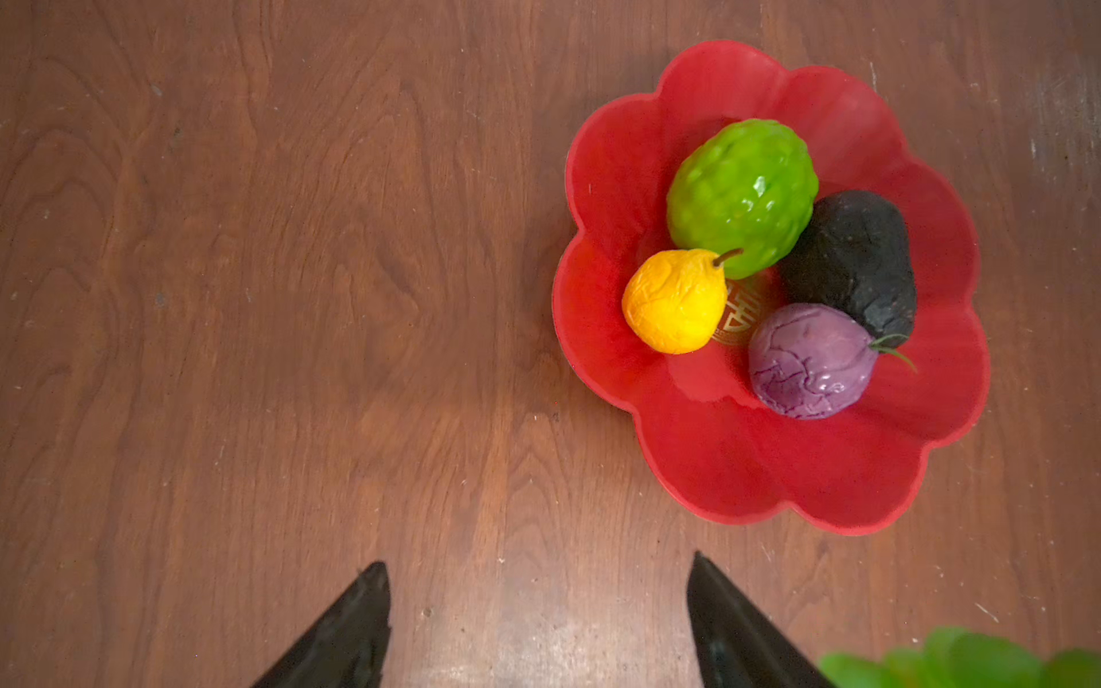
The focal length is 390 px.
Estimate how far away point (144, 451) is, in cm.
19.1
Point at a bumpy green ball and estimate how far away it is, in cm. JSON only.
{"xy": [743, 190], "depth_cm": 19.4}
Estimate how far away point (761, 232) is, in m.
0.20
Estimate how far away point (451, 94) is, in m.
0.24
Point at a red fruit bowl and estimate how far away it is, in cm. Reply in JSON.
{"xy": [743, 462], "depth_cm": 20.8}
